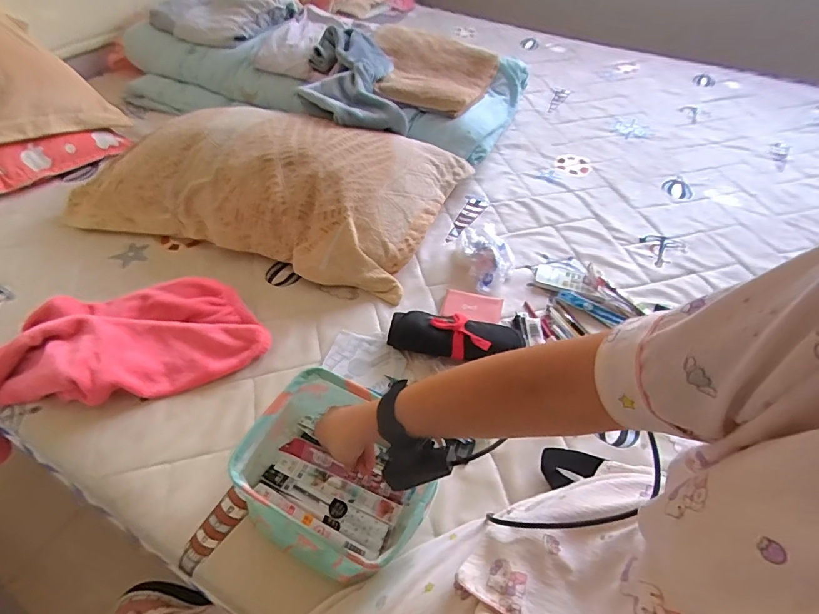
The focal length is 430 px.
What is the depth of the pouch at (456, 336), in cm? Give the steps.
Opposite edges: (390, 321), (525, 346)
Real size ≈ 21.6 cm
Size in the image = √((525 − 390)² + (346 − 321)²) = 137 px
Depth = focal length × real size / size in the image = 430 × 21.6 / 137 = 67.8 cm
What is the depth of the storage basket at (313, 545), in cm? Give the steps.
Opposite edges: (260, 415), (406, 544)
Real size ≈ 23.1 cm
Size in the image = √((406 − 260)² + (544 − 415)²) = 195 px
Depth = focal length × real size / size in the image = 430 × 23.1 / 195 = 50.9 cm
